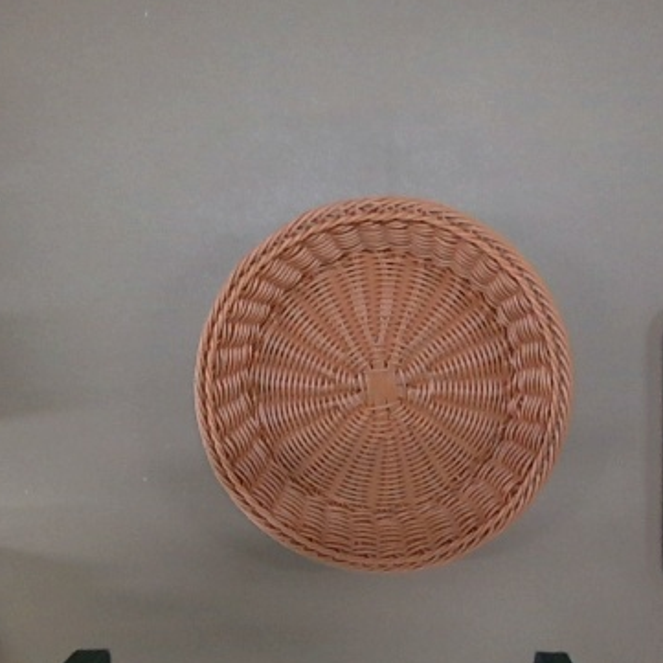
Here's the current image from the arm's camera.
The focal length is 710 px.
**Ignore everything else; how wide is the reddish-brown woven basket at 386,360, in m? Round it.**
Maybe 0.29 meters.

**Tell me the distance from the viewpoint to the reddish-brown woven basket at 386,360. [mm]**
About 591 millimeters from the camera.

